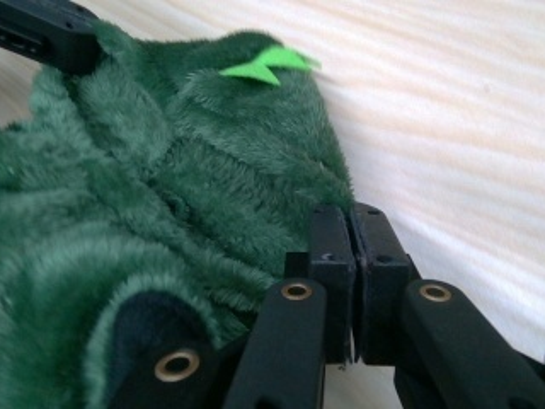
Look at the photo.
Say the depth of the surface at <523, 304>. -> 107 millimeters.
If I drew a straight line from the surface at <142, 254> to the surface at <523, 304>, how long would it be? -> 111 millimeters.
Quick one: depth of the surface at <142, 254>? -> 93 millimeters.
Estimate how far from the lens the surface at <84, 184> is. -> 112 millimeters.
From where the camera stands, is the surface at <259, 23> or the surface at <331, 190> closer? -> The surface at <331, 190>.
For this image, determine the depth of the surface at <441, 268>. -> 118 millimeters.
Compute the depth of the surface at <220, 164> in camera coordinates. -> 116 millimeters.
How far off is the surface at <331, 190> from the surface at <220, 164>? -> 35 millimeters.
